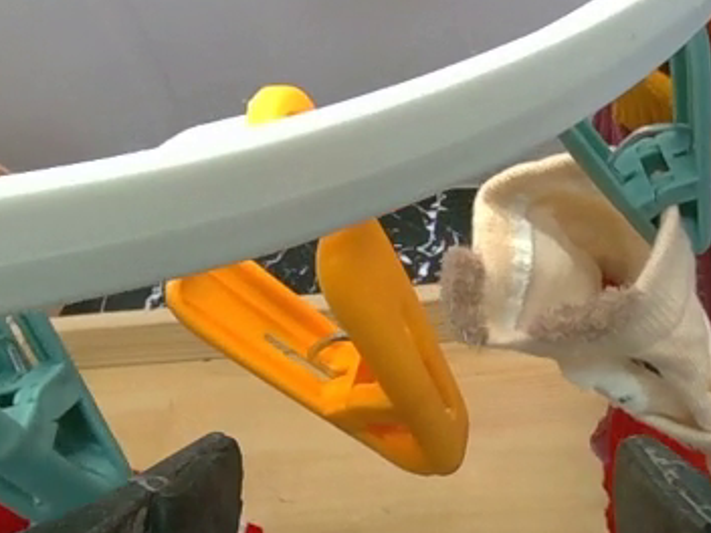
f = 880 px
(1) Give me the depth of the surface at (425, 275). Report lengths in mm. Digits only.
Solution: 670
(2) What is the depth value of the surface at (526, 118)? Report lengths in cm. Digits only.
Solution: 11.2
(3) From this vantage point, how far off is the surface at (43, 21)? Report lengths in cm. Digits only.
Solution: 72.4
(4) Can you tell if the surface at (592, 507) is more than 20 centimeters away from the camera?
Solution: Yes.
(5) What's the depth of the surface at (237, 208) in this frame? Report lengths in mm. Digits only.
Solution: 100
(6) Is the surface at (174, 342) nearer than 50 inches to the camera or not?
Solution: Yes.
